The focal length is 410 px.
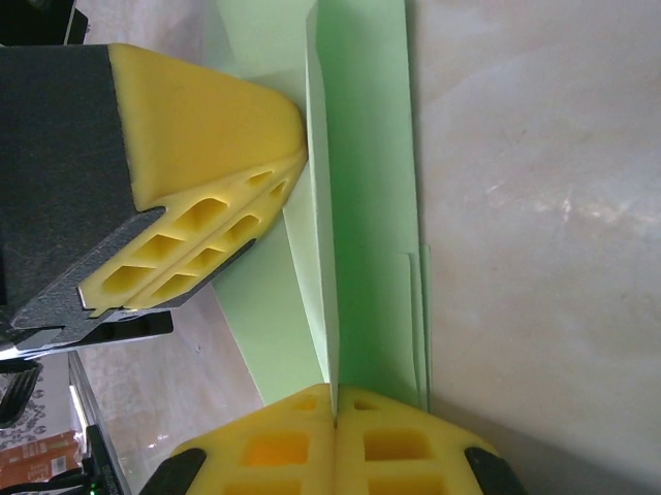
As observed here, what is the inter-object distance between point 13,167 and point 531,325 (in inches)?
3.91

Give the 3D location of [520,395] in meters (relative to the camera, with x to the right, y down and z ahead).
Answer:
(0.032, 0.024, 0.067)

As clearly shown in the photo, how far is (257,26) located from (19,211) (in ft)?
0.268

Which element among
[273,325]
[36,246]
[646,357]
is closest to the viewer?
[646,357]

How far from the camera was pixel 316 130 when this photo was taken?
9.4 centimetres

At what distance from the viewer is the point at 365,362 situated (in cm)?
9.4

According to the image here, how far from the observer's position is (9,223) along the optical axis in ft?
0.254

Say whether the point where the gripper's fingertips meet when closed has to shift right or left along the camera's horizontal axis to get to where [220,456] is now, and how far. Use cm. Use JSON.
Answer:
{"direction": "left", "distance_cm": 1.8}

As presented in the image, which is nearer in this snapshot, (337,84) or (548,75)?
(548,75)

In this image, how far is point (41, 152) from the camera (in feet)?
0.256

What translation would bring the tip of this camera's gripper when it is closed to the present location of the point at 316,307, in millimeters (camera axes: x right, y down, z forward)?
(-4, -21, 14)

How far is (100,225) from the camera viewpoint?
74 mm

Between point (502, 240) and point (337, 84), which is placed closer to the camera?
point (502, 240)

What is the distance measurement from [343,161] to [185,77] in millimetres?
38

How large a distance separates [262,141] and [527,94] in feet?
0.169

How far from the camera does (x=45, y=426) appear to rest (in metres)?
0.610

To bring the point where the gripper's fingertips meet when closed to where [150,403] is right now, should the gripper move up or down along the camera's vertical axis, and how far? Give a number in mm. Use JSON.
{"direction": "down", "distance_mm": 61}

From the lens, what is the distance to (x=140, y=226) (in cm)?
7.6

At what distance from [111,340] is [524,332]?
114 mm

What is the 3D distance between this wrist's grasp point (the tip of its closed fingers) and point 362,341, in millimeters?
16

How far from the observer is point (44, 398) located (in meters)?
0.600

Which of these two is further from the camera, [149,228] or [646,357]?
[149,228]

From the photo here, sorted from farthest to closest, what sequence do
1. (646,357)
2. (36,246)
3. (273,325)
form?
(273,325) > (36,246) > (646,357)

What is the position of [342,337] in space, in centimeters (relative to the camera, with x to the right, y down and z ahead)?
(0.3, 2.1, 9.9)

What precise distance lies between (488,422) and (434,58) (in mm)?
68

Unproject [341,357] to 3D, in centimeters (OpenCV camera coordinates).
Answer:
(0.3, 2.6, 10.0)

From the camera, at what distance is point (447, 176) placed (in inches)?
2.98
